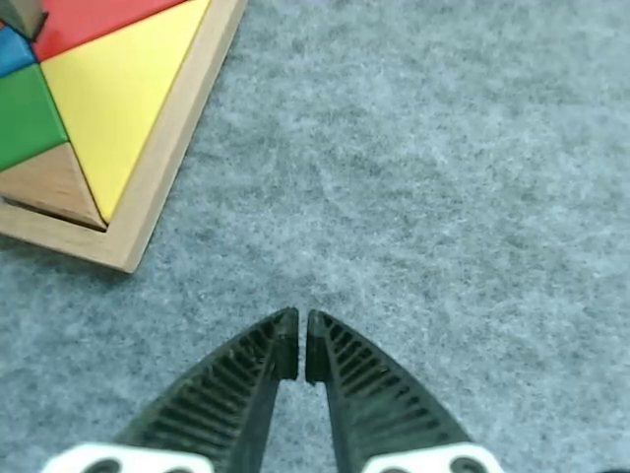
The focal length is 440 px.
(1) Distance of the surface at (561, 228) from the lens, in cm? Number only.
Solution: 15.0
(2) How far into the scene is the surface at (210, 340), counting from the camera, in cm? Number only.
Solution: 14.3
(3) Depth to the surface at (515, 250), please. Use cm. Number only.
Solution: 14.8
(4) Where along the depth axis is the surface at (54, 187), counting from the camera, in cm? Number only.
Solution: 14.5
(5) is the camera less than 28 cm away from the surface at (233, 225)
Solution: yes
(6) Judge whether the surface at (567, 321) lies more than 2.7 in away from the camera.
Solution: yes
